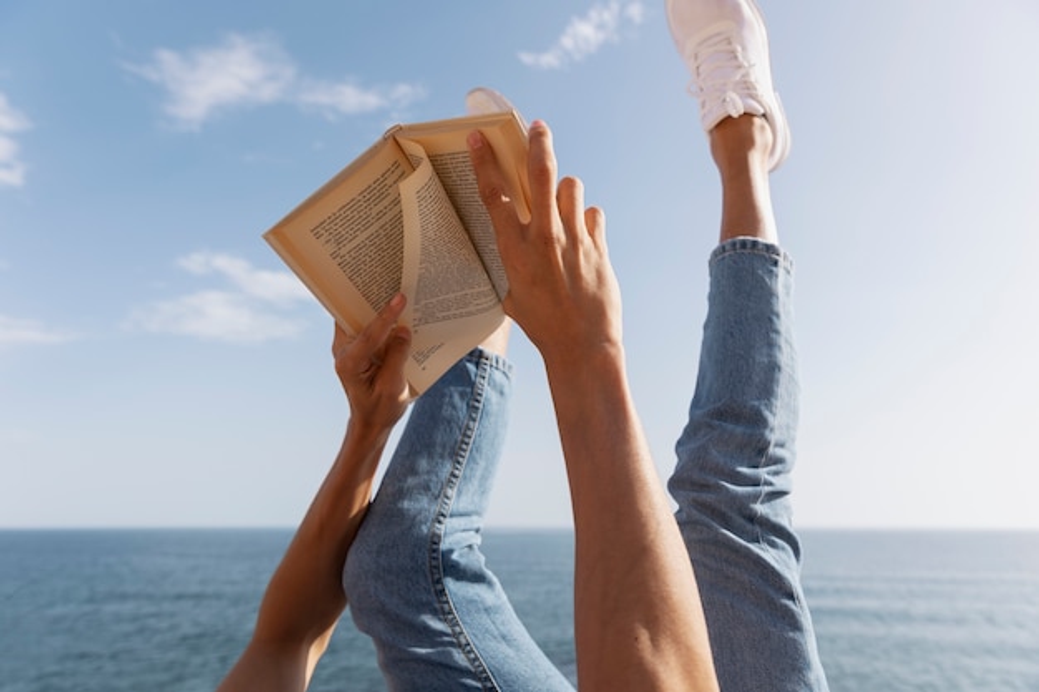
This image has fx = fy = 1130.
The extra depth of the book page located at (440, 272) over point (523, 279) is 15.5 cm.
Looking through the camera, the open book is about 80.7 cm away.
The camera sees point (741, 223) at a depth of 85.7 cm.
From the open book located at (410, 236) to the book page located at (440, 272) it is 3.9 cm.
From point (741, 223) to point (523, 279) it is 25.2 cm.
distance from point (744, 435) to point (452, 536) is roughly 24.0 cm
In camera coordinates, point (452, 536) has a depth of 85.9 cm.
